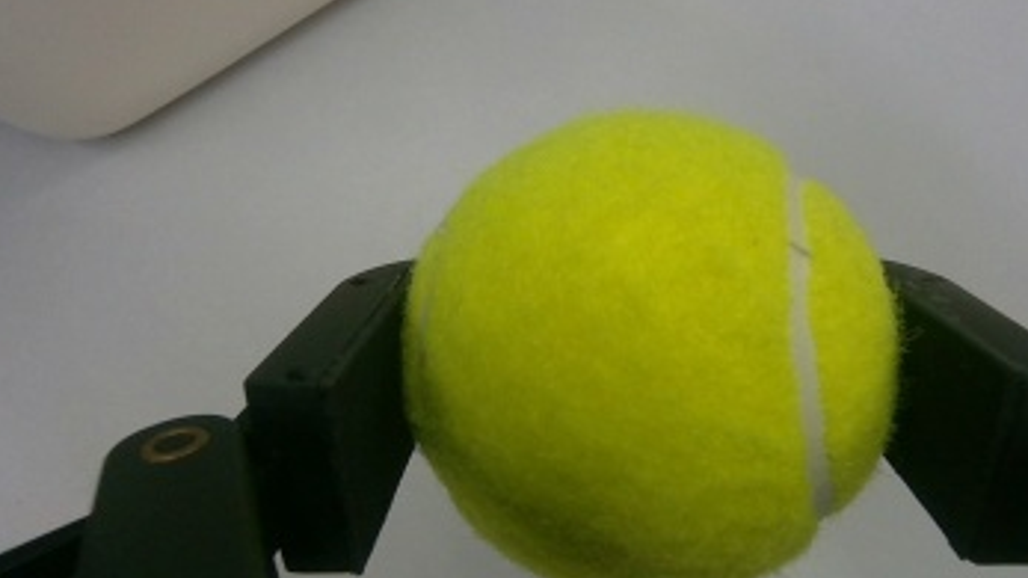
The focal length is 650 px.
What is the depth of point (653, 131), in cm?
8.0
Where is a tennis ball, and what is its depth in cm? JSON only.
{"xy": [650, 327], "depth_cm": 6.7}
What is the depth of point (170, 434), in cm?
7.1
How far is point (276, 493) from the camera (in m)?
0.073
